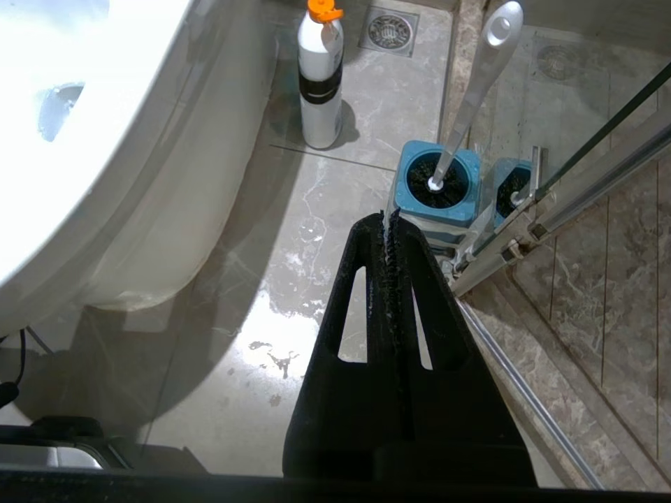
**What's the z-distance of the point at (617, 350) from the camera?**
66.2 centimeters.

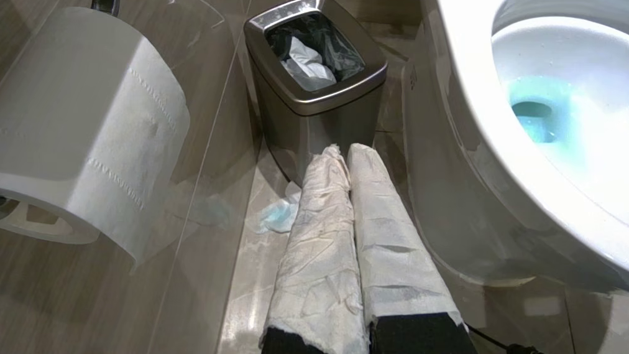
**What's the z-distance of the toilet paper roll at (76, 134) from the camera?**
18.7 centimeters.

